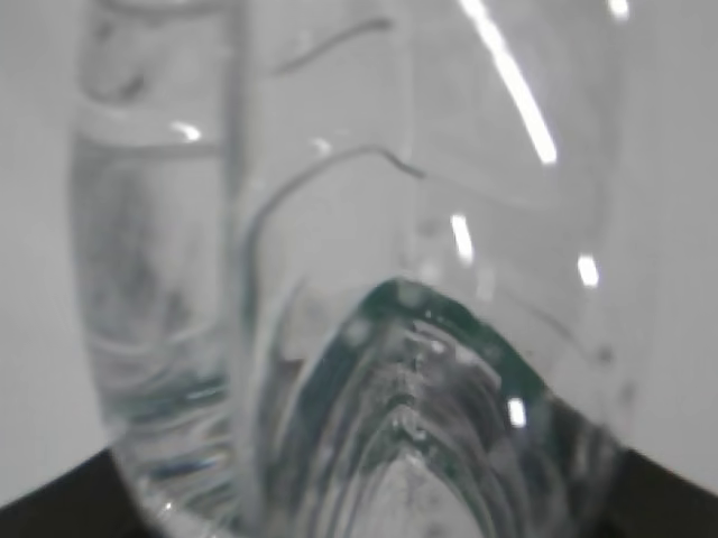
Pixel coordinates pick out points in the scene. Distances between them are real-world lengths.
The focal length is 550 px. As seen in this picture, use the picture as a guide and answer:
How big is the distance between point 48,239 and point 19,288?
2.9 cm

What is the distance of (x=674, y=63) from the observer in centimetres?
29.5

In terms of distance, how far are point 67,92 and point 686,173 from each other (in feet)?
1.07

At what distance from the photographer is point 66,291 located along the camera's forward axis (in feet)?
0.98

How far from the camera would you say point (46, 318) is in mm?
287

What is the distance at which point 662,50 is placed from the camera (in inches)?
11.74

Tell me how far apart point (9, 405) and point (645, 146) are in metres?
0.35

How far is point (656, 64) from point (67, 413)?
0.38 meters

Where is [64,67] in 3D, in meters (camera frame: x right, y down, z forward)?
(-0.152, -0.093, 0.284)

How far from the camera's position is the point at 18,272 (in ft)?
0.88

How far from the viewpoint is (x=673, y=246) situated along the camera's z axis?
29.3 cm

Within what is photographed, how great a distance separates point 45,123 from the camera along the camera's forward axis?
0.28m

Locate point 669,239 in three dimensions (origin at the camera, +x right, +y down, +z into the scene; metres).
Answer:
(0.163, -0.005, 0.294)

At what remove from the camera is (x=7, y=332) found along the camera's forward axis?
0.27 metres

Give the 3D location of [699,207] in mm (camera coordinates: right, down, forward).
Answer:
(175, -21, 288)

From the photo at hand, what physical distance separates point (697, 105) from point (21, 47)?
1.098 feet

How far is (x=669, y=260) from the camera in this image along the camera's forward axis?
0.964ft
